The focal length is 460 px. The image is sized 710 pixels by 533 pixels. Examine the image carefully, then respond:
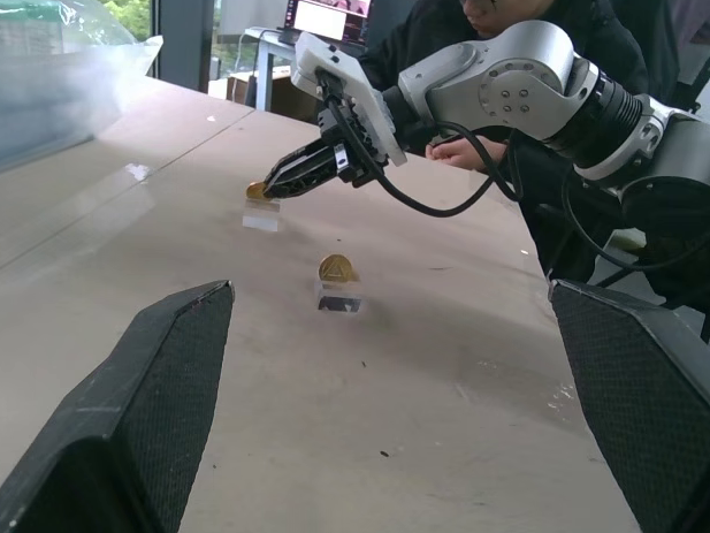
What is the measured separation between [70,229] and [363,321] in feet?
0.712

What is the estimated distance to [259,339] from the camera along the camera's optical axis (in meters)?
0.269

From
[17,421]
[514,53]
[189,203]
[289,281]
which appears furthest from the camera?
[189,203]

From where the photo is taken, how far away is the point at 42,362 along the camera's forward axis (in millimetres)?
221

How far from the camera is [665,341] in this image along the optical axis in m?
0.067

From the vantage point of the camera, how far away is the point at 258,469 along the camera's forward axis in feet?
0.659

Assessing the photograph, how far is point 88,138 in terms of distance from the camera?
439 millimetres

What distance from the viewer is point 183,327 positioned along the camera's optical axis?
2.95 inches

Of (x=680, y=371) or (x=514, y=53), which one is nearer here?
(x=680, y=371)

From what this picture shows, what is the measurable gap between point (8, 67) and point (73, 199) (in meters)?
0.110

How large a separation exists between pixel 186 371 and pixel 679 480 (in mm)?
75

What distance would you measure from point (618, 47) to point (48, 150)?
87.5 centimetres

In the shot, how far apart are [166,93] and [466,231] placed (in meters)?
0.440

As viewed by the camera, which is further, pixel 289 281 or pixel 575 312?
pixel 289 281

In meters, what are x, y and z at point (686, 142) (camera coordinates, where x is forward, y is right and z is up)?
(0.293, 0.216, 0.081)

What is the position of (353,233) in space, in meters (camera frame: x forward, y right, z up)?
(0.407, 0.000, 0.030)

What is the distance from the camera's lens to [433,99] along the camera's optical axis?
306 millimetres

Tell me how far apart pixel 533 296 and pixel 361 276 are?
0.154 metres

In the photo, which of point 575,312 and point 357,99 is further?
point 357,99

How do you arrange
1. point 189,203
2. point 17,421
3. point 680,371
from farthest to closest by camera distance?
point 189,203 > point 17,421 > point 680,371

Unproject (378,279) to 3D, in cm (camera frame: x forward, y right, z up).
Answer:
(35.4, 1.9, -1.0)

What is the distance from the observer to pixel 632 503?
0.241ft

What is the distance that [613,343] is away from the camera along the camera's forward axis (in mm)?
78
